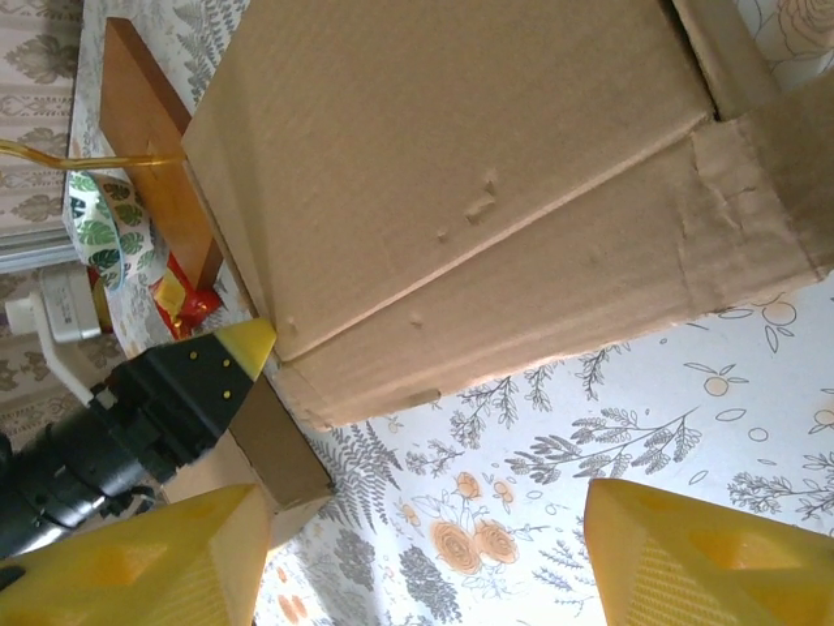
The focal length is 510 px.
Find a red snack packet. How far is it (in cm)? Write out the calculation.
Pixel: (184, 307)
Edges: (159, 280), (201, 323)
Apparent span = sqrt((201 - 159)**2 + (323 - 280)**2) = 60 px
Physical span ~ 5.7 cm
Distance = focal length * physical span / apparent span = 510 * 5.7 / 60 = 48.5 cm
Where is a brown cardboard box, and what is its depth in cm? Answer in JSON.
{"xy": [464, 192], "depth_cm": 18.7}
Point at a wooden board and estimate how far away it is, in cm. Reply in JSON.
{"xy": [146, 118], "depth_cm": 43.0}
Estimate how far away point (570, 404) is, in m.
0.247
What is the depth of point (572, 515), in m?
0.266
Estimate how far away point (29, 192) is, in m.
0.700
